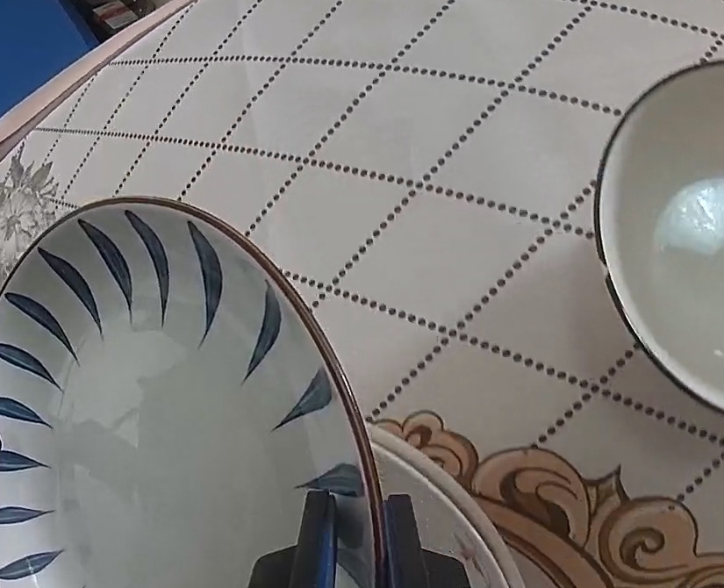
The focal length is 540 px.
Query: please estimate depth for point (84, 553)
I need it in millimeters. Number only.
Result: 171
Query: please estimate depth for point (260, 310)
I need it in millimeters. Number only.
Result: 131
Query: please estimate depth for point (334, 10)
I need it in millimeters. Number only.
Result: 277
Query: please estimate depth for point (482, 258)
I need it in millimeters. Number only.
Result: 225
